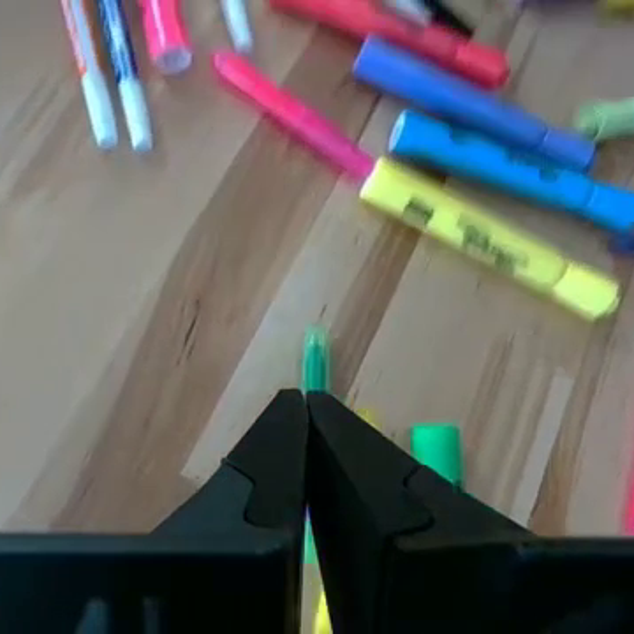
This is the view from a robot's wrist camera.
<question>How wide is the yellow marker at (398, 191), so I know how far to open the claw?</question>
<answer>18 mm</answer>
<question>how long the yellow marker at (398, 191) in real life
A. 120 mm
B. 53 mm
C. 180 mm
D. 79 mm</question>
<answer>A</answer>
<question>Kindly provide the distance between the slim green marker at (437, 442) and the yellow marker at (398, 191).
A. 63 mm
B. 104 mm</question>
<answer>B</answer>
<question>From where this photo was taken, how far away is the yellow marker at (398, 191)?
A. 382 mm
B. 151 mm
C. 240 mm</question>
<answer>C</answer>
